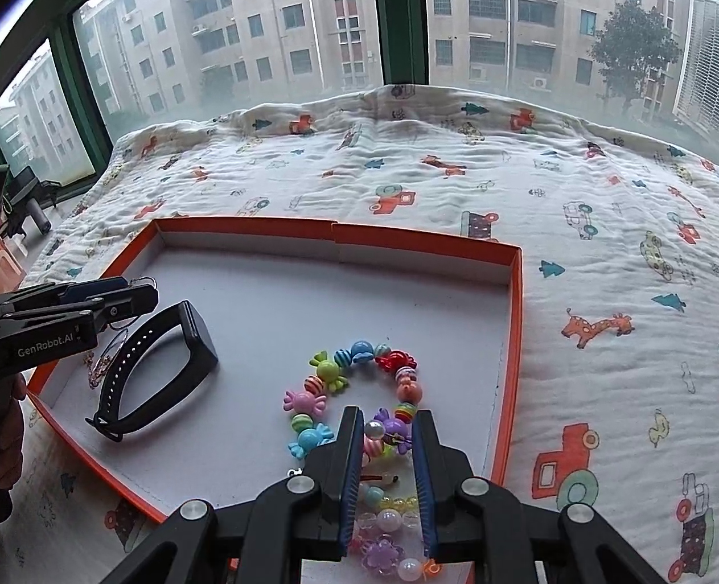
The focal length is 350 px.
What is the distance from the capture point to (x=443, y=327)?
0.614 ft

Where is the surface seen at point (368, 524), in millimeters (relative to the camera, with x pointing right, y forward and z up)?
(2, 114, -89)

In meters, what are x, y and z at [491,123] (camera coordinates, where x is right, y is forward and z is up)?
(0.150, 0.358, 0.203)

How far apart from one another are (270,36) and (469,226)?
0.400 meters

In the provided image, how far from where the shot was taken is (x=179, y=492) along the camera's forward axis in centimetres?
13.8

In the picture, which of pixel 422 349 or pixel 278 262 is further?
pixel 278 262

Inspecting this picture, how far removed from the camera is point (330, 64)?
40.5cm

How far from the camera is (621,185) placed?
26.7 centimetres

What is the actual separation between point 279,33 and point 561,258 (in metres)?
0.453

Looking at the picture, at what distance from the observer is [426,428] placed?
100 millimetres

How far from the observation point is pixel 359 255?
0.748 feet

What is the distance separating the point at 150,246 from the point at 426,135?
30.2cm

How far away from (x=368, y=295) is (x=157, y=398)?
13.6 cm

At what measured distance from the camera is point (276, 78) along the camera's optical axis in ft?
1.415

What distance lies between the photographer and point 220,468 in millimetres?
146

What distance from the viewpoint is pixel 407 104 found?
14.64 inches

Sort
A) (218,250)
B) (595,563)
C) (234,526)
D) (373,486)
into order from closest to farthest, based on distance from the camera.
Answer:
(595,563) → (234,526) → (373,486) → (218,250)

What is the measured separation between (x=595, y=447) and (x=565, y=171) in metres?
0.274

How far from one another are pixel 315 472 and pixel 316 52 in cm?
49.2

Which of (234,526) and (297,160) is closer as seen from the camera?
(234,526)

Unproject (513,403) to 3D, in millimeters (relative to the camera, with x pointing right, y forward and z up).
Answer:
(59, 121, -43)

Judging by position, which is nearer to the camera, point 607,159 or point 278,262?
point 278,262

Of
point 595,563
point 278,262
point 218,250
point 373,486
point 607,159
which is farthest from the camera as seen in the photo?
point 607,159
